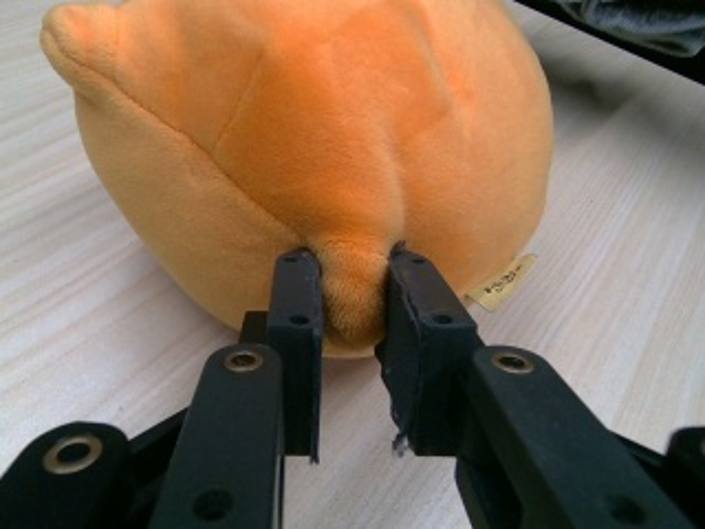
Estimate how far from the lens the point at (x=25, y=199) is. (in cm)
17.4 cm.
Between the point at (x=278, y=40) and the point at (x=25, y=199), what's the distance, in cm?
13.8 cm.
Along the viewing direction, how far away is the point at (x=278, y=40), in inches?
3.8 in.
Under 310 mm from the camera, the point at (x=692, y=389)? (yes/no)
Yes.
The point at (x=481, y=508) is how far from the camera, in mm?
66 mm.
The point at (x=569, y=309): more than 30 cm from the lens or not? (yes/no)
No.
